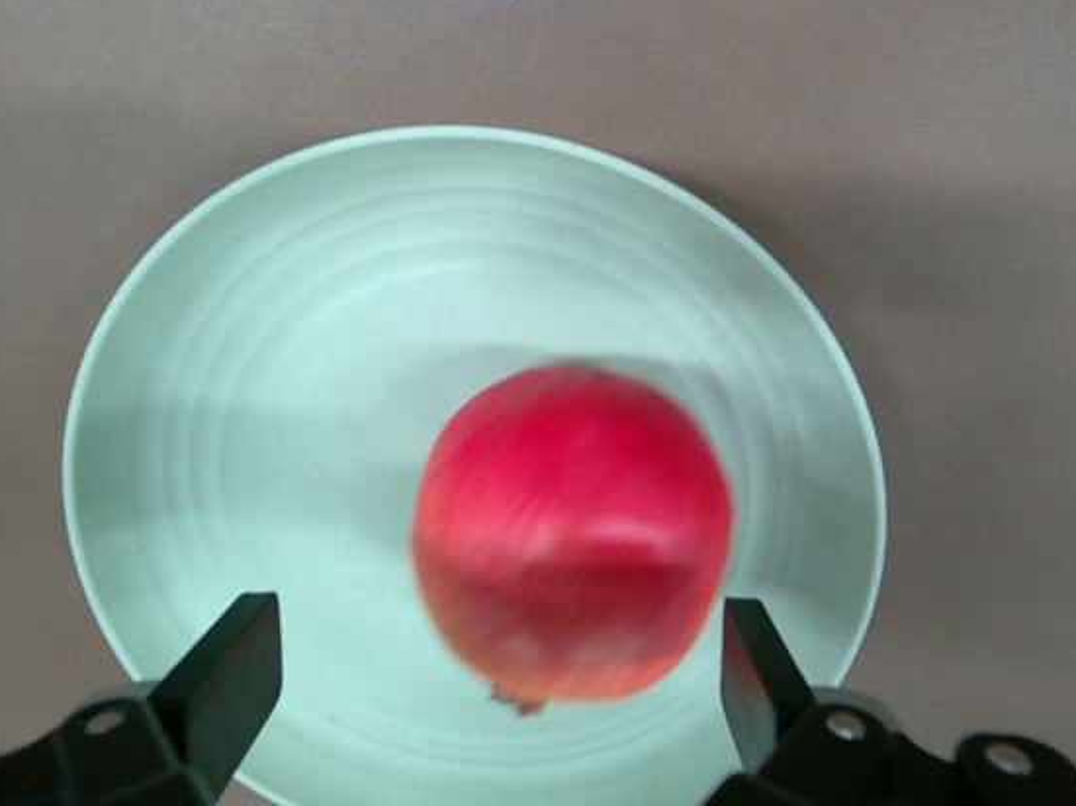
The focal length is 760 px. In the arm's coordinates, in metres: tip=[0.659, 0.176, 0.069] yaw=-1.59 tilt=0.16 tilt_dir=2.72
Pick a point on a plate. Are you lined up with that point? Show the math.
Plate: pixel (276, 366)
Going straight down, the gripper lands at: (511, 601)
Error right in the picture ≈ -0.073 m
Error up in the picture ≈ 0.037 m
Picture right, in the arm's axes = (cos(yaw), sin(yaw)) = (cos(-1.59), sin(-1.59)) = (-0.019, -1.000)
Picture up, in the arm's axes = (-sin(yaw), cos(yaw)) = (1.000, -0.019)
Move = error right * picture right + error up * picture up = -0.073 * (-0.019, -1.000) + 0.037 * (1.000, -0.019) = (0.038, 0.072) m
Target = tip + move = (0.659, 0.176) + (0.038, 0.072) = (0.697, 0.248) m
Length of the move = sqrt(0.038^2 + 0.072^2) = 0.081 m
Lined up (within 0.02 m)? 0.081 >= 0.02, so no
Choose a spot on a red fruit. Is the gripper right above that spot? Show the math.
Red fruit: pixel (574, 513)
Going straight down, the gripper lands at: (511, 601)
Error right in the picture ≈ 0.015 m
Error up in the picture ≈ 0.019 m
Picture right, in the arm's axes = (cos(yaw), sin(yaw)) = (cos(-1.59), sin(-1.59)) = (-0.019, -1.000)
Picture up, in the arm's axes = (-sin(yaw), cos(yaw)) = (1.000, -0.019)
Move = error right * picture right + error up * picture up = 0.015 * (-0.019, -1.000) + 0.019 * (1.000, -0.019) = (0.019, -0.015) m
Target = tip + move = (0.659, 0.176) + (0.019, -0.015) = (0.678, 0.161) m
Length of the move = sqrt(0.019^2 + (-0.015)^2) = 0.024 m
Lined up (within 0.02 m)? 0.024 >= 0.02, so no
